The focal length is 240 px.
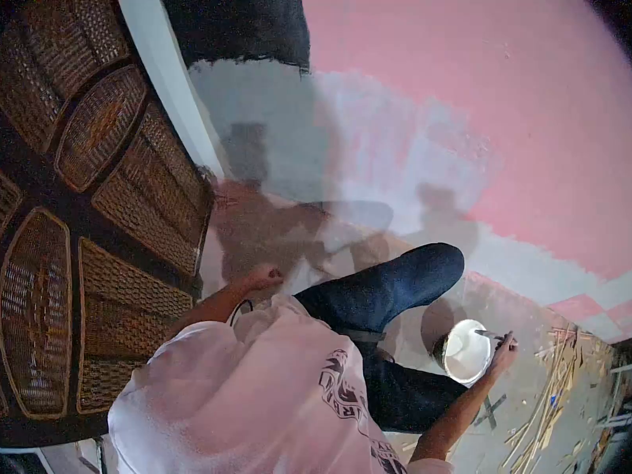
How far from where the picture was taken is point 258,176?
127.2cm

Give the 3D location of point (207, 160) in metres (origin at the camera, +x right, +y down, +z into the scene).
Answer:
(-0.597, -0.433, 1.209)

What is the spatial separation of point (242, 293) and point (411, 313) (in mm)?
907

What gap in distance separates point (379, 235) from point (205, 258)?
0.956 m

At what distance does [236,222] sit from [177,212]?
0.441m

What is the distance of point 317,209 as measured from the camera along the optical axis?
4.199 ft

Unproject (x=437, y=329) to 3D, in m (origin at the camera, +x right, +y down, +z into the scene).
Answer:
(0.655, 0.485, 1.112)

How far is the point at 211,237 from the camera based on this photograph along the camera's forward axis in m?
1.263

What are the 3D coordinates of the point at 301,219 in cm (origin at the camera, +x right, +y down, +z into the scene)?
(-7.7, -9.3, 129.4)

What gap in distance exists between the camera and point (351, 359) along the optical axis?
339 millimetres

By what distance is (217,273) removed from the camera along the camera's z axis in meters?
1.251

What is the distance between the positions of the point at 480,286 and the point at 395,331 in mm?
642

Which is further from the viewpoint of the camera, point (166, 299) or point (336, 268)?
point (336, 268)

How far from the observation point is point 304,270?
1232 millimetres

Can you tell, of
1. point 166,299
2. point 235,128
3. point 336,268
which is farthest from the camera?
point 336,268

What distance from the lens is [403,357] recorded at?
102.4 cm

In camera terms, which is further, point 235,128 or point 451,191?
point 235,128

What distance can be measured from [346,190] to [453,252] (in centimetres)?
65.2

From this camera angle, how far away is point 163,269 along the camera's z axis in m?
0.782

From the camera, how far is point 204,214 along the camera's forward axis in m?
1.155

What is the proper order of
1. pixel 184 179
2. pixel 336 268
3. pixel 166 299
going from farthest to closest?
pixel 336 268 > pixel 184 179 > pixel 166 299

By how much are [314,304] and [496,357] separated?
540mm
